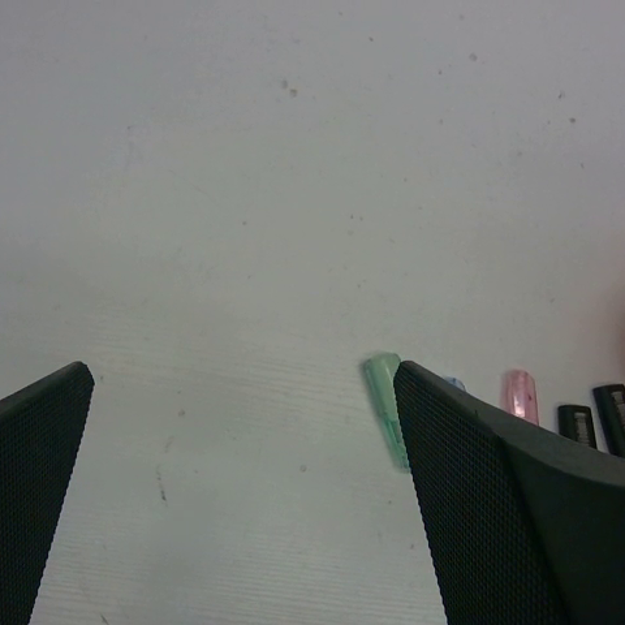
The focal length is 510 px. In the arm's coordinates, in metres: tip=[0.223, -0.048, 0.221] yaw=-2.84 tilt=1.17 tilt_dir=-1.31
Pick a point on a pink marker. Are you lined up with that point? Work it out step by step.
Pink marker: pixel (518, 384)
Where the gripper would land if it went straight down: (222, 450)
Offset right in the picture ≈ 0.221 m
Offset up in the picture ≈ 0.048 m
Picture right, in the arm's axes = (cos(yaw), sin(yaw)) = (cos(-2.84), sin(-2.84)) = (-0.955, -0.297)
Picture up, in the arm's axes = (-sin(yaw), cos(yaw)) = (0.297, -0.955)
Move = offset right · picture right + offset up · picture up = 0.221 · (-0.955, -0.297) + 0.048 · (0.297, -0.955) = (-0.197, -0.111) m
Target = tip + move = (0.223, -0.048) + (-0.197, -0.111) = (0.026, -0.159) m
Distance to move = √((-0.197)² + (-0.111)²) = 0.226 m
Lined up (within 0.02 m)? 0.226 ≥ 0.02, so no
